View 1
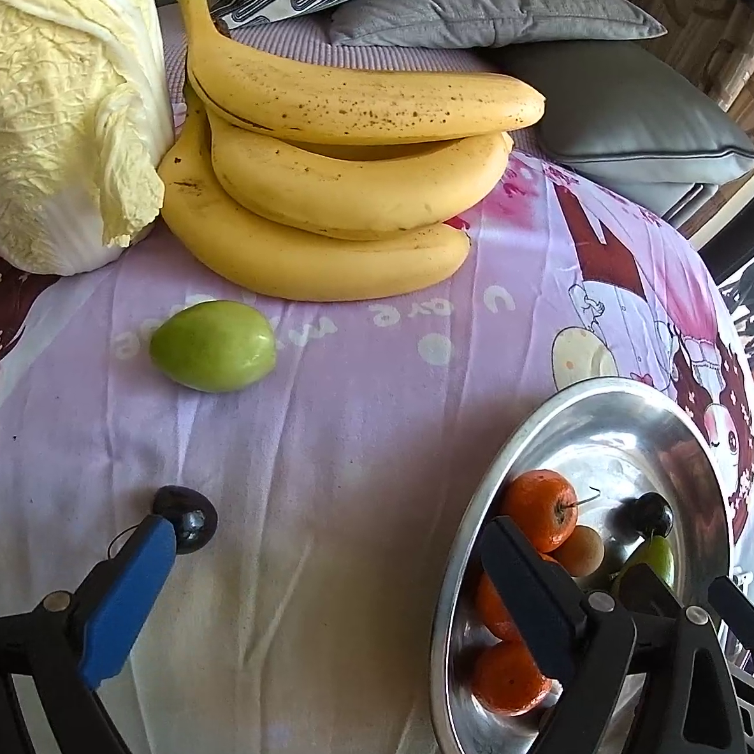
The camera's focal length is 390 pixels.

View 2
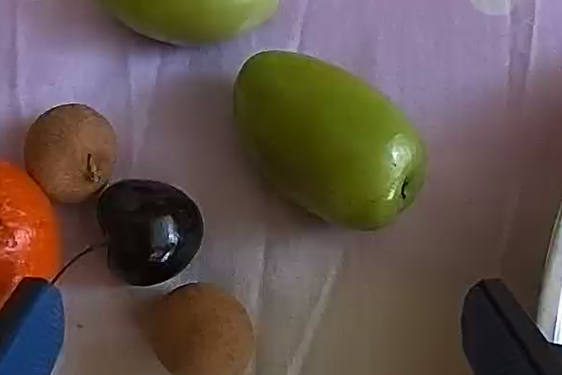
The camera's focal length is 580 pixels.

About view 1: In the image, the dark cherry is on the left.
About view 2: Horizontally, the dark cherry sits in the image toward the left.
